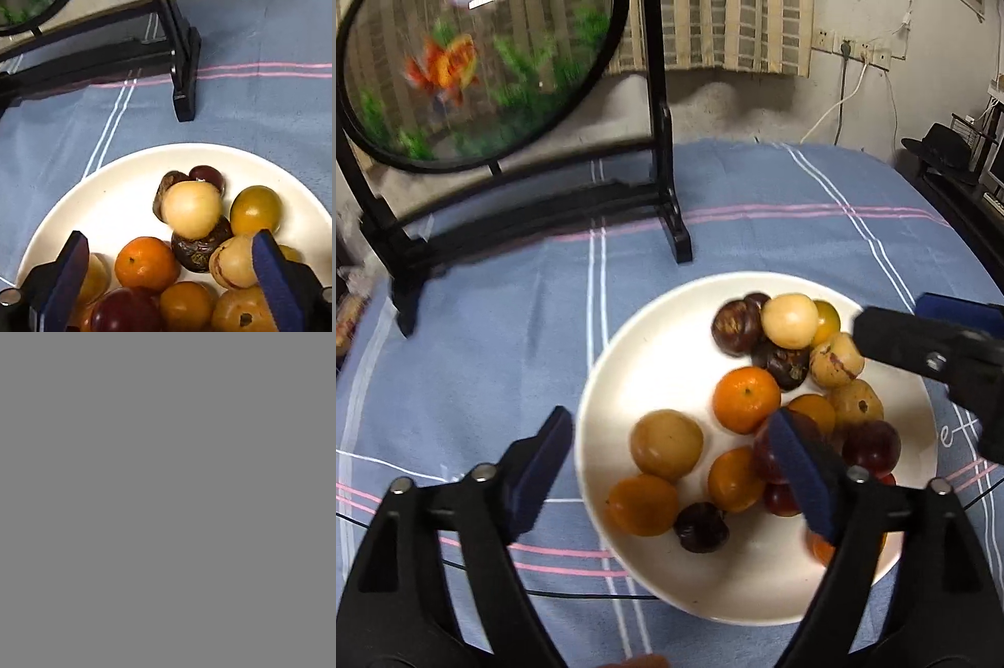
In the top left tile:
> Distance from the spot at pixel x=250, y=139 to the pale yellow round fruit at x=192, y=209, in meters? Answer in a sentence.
distance from the pale yellow round fruit at x=192, y=209 to the spot at pixel x=250, y=139 is roughly 0.115 meters
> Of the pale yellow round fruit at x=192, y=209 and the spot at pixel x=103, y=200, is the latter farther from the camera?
yes
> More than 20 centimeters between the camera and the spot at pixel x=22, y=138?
yes
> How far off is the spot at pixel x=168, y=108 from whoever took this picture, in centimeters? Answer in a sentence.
Relative to the camera, the spot at pixel x=168, y=108 sits at a depth of 34.0 centimeters.
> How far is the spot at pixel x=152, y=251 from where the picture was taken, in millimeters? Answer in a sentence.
From the viewpoint of this photo, the spot at pixel x=152, y=251 is 203 millimeters away.
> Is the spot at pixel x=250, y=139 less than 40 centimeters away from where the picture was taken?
yes
